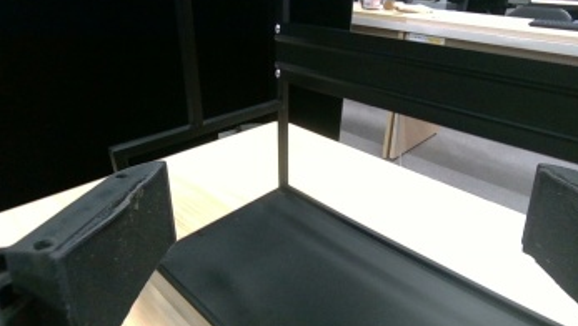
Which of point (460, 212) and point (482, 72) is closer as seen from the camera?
point (482, 72)

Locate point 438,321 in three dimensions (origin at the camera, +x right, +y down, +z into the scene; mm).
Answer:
(133, 140, 316)

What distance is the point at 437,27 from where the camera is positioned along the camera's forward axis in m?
1.470

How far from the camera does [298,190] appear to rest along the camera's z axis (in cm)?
48.2

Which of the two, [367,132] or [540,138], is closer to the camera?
[540,138]

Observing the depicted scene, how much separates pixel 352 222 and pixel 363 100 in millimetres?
155

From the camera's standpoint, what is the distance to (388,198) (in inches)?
19.87

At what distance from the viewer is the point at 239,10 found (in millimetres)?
1356

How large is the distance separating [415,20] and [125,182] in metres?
1.691

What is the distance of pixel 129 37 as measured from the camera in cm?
113.4

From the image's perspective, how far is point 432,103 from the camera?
294 mm

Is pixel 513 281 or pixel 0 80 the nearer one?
pixel 513 281

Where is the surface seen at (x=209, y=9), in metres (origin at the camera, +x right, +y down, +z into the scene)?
(-0.283, -0.551, 1.288)

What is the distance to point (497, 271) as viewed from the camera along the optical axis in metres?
0.382

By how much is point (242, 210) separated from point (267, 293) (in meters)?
0.132

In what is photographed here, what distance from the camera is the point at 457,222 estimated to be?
1.505 ft

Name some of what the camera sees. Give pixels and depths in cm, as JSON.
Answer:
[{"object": "shelf", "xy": [318, 273], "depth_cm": 36.7}]

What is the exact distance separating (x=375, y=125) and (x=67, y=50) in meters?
1.865
